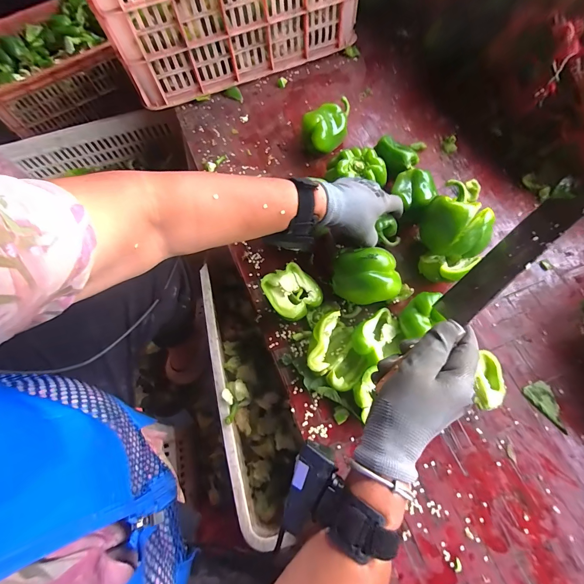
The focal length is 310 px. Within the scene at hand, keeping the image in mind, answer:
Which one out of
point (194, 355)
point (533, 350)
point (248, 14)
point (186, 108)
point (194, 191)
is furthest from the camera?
point (194, 355)

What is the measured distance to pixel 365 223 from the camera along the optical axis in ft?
1.334

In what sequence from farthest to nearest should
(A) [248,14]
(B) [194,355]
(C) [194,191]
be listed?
(B) [194,355], (A) [248,14], (C) [194,191]

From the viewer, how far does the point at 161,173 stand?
0.992ft

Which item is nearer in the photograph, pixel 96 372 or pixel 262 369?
pixel 96 372

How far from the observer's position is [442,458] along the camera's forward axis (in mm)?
400

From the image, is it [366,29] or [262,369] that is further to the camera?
[366,29]

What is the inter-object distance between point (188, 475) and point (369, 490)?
62.1 cm

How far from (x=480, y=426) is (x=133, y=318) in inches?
18.84

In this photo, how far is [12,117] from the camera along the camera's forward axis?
886 millimetres

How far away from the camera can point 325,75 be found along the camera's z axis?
2.213 feet

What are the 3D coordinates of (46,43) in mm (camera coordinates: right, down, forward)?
(-716, -725, 910)

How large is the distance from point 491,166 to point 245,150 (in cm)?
46.4

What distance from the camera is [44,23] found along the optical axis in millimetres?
950

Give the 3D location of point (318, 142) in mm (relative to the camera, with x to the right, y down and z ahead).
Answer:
(48, -266, 555)

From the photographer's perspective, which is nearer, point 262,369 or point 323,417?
point 323,417

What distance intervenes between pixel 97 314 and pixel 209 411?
0.470m

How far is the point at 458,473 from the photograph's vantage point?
393mm

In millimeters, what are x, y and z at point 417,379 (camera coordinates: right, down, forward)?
(104, 72, 259)

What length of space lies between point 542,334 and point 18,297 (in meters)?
0.591

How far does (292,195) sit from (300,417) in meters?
0.290

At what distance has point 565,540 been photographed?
36.7 centimetres

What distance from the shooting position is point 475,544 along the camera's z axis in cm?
36.3
